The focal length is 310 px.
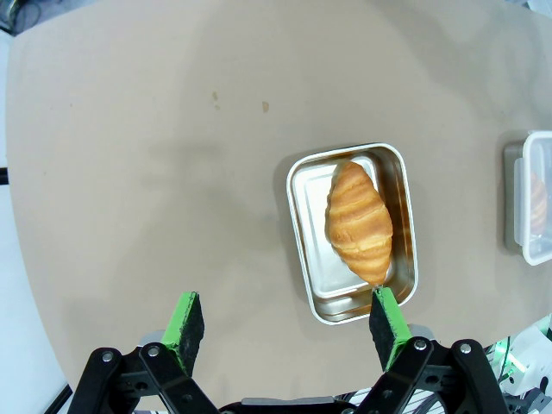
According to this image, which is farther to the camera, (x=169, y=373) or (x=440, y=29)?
(x=440, y=29)

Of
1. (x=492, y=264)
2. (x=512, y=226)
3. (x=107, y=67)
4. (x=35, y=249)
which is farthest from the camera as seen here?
(x=492, y=264)

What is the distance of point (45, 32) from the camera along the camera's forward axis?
11.87 inches

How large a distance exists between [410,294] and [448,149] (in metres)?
0.193

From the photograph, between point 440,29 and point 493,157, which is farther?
point 493,157

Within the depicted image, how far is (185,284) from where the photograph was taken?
0.362 metres

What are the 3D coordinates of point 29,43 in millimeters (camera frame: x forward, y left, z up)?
(301, 354, 242)

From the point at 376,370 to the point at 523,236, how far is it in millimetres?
283

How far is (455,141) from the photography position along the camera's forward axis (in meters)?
0.362

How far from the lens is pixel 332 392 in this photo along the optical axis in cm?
40.0

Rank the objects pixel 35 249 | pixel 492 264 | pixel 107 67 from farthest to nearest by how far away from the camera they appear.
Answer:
pixel 492 264 → pixel 35 249 → pixel 107 67

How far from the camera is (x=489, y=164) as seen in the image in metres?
0.370

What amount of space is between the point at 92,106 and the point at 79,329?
0.303 m

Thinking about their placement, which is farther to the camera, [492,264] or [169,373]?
[492,264]

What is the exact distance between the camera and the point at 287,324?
1.242 ft

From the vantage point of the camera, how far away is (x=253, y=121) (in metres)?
0.342

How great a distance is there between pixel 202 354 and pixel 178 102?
317 mm

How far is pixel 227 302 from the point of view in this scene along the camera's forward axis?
1.210 feet

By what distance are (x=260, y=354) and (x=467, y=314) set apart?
31.8 cm

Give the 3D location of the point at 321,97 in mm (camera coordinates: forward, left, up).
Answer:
(344, -53, 132)

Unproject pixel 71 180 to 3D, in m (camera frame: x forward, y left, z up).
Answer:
(0.334, 0.257, 0.039)

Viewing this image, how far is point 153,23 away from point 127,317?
14.77 inches

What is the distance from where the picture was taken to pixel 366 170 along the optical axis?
14.02 inches
